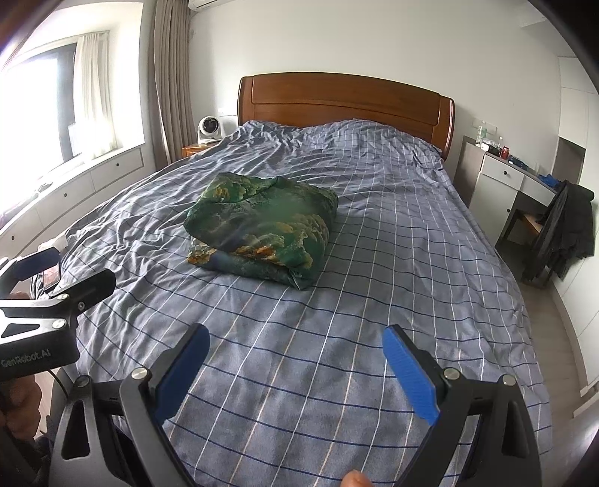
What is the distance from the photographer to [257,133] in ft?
4.66

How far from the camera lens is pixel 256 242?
403mm

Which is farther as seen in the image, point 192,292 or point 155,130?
point 155,130

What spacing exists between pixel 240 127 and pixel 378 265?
1515 millimetres

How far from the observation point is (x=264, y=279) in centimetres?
41.9

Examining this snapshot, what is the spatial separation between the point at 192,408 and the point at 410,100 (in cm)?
200.5

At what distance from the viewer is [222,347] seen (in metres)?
0.30

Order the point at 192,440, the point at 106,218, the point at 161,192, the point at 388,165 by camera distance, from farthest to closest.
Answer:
the point at 388,165, the point at 161,192, the point at 106,218, the point at 192,440

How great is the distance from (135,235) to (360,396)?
2.094 feet

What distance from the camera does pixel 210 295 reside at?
39.2 cm

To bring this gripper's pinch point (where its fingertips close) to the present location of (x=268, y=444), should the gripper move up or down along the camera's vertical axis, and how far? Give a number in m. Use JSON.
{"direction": "down", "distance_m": 0.178}

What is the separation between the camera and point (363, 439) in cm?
20.1

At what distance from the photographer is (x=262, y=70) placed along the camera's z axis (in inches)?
58.73

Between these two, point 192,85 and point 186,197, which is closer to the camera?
point 186,197

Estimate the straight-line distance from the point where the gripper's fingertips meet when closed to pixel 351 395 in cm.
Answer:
19.7

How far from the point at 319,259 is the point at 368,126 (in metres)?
1.31

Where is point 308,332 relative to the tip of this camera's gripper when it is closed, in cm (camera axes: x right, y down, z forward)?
(2.3, 7.3, 19.9)

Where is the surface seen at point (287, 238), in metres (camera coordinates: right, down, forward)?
(-0.008, -0.036, 0.409)

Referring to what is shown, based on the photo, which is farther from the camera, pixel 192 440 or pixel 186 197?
pixel 186 197

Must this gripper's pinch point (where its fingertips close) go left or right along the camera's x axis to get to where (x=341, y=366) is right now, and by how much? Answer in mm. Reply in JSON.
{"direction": "right", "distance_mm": 66}

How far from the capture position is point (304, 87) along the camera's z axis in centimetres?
144.4

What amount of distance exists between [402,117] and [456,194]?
2.942ft

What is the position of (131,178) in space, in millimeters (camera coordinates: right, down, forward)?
(-1469, -729, 1631)

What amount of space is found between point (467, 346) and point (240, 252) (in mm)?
443

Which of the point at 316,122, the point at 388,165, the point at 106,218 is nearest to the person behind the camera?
the point at 106,218

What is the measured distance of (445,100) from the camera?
3.761ft

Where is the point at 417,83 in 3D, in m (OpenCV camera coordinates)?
(0.988, -1.378, 1.203)
